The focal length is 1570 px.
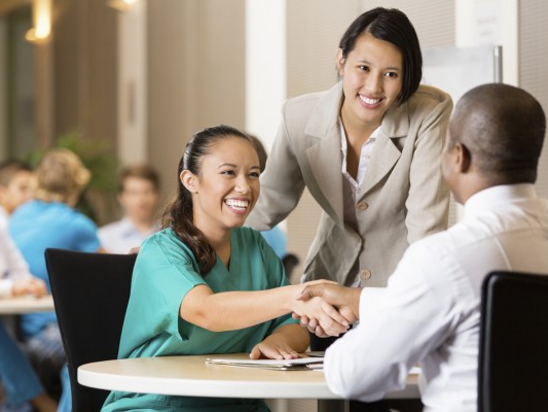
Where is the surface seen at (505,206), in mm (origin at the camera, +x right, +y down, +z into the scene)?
(407, 1, 2770)

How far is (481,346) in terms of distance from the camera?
247cm

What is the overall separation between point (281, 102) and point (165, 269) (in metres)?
5.60

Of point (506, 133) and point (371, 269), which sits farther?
point (371, 269)

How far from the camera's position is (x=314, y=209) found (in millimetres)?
7007

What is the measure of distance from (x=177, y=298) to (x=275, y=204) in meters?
1.36

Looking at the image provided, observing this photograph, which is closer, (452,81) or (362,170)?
(362,170)

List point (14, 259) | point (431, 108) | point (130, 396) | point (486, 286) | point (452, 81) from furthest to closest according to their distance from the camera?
point (14, 259) → point (452, 81) → point (431, 108) → point (130, 396) → point (486, 286)

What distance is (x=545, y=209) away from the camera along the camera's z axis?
2.85 m

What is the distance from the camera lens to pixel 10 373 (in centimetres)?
735

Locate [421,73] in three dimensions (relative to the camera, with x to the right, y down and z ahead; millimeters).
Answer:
(392, -352, 4189)

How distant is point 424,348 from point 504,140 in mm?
392

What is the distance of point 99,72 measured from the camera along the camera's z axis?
14.8 meters

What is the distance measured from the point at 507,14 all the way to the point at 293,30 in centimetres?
194

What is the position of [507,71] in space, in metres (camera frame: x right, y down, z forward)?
(0.84, -0.48, 5.64)

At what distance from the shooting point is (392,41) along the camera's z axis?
413cm

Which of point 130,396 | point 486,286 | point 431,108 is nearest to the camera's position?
point 486,286

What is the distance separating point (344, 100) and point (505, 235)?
6.21 feet

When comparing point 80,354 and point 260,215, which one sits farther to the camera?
point 260,215

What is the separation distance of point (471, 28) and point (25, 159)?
8.96 metres

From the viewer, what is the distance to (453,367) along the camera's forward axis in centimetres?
270

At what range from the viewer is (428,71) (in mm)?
5537

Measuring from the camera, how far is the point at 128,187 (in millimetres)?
10252
